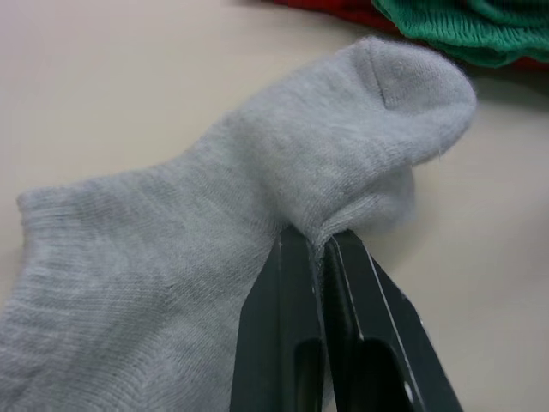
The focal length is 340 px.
please estimate depth for the spot at pixel 401,131
approx. 4.0 inches
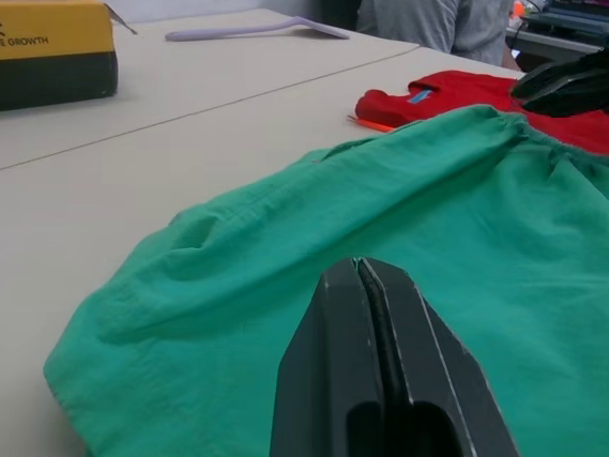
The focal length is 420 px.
please estimate depth for the spot at pixel 197,283
approx. 7.0 inches
